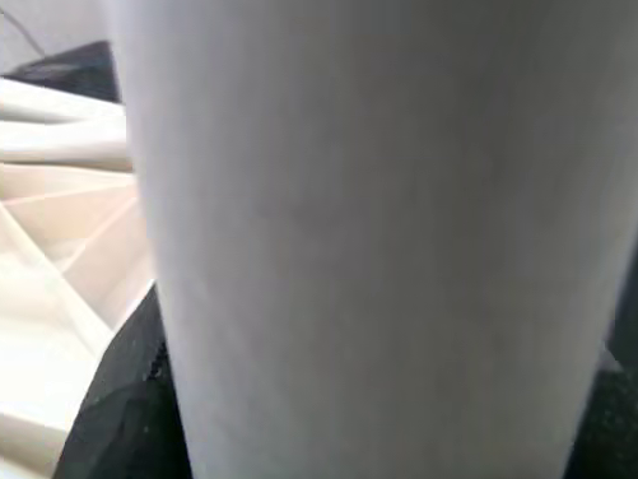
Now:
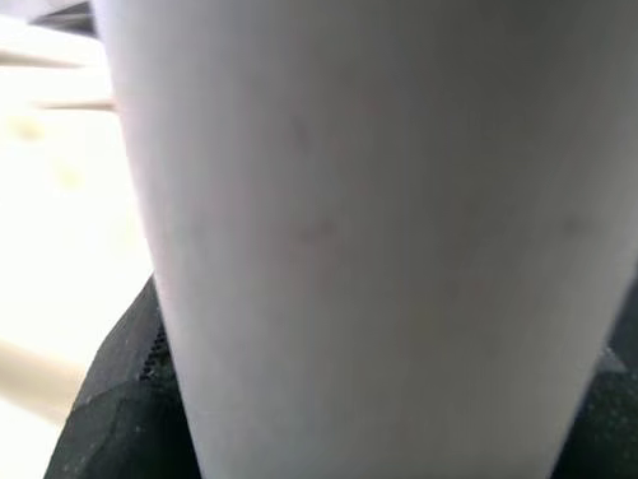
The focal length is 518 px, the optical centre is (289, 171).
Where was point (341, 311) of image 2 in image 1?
out of view
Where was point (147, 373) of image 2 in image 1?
on the gripper
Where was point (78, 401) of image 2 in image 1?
on the gripper
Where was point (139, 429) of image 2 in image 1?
on the gripper
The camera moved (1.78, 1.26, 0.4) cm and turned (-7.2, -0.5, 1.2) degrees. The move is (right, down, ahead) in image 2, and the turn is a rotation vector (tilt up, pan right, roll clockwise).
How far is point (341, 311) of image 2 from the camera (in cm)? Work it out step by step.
Match in image 1: out of view, so can't triangulate
Estimated depth ≈ 5.1 cm
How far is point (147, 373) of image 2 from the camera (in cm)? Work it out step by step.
Match in image 1: it moves with the camera, so can't triangulate
Estimated depth ≈ 6.1 cm
